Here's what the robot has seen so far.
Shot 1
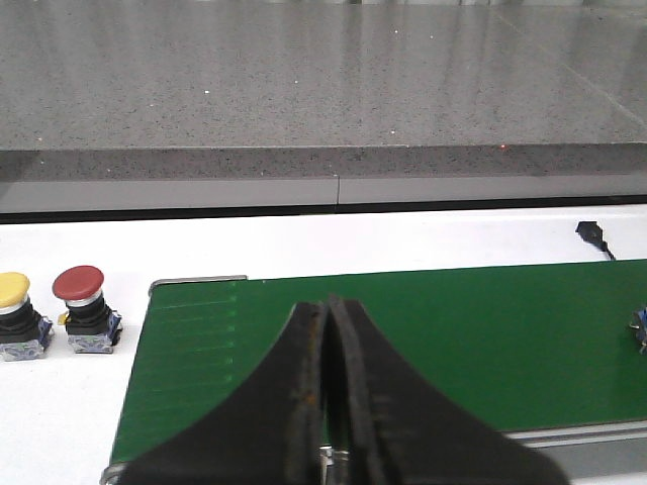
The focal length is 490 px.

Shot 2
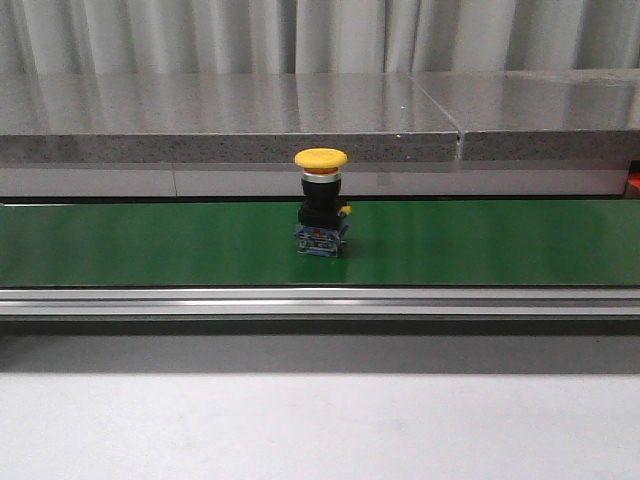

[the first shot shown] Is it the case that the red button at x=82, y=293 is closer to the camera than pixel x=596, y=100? yes
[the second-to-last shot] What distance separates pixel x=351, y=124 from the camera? 23.2 in
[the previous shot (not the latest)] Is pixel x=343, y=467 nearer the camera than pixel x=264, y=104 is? yes
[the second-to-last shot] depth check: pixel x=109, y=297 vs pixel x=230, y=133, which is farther pixel x=230, y=133
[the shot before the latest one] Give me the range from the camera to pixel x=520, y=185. 23.9 in
